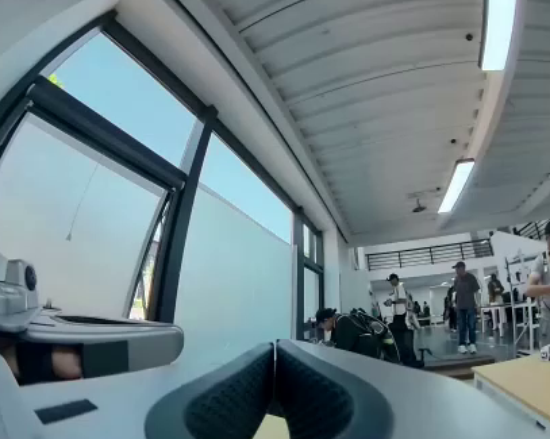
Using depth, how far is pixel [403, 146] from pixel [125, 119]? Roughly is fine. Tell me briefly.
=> approx 2.4 m
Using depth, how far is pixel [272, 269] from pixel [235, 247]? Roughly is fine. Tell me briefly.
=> approx 0.6 m
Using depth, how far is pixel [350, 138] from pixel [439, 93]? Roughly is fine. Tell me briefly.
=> approx 0.9 m
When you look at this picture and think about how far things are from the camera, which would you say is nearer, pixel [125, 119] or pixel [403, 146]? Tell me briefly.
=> Going with pixel [125, 119].
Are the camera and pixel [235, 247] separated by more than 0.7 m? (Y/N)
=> Y
